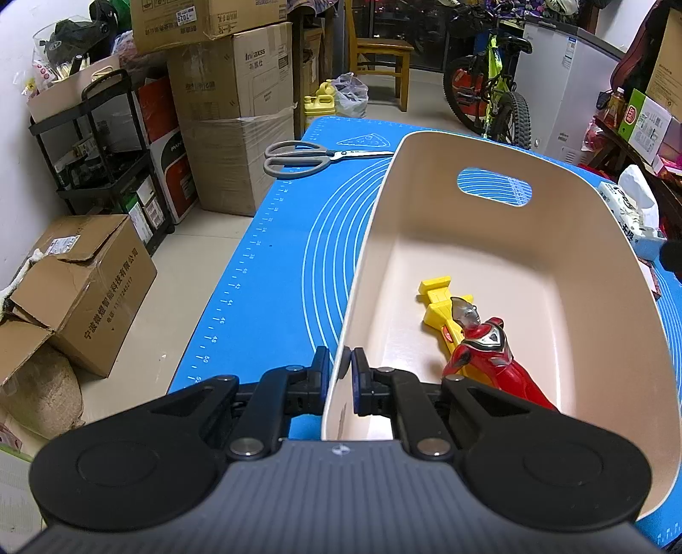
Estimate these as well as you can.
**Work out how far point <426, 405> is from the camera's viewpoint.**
Measured from the camera, point <426, 405> is 7.6 centimeters away.

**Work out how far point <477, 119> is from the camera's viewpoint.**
Measured from the camera, point <477, 119> is 149.1 centimeters away.

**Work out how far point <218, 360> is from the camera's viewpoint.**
Measured from the camera, point <218, 360> is 24.0 centimeters away.

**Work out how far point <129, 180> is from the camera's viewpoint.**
Measured from the camera, point <129, 180> is 74.1 centimeters away.

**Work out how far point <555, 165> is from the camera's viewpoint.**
Measured from the camera, point <555, 165> is 24.3 centimeters away.

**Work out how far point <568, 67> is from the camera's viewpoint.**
Measured from the camera, point <568, 67> is 89.6 centimeters away.

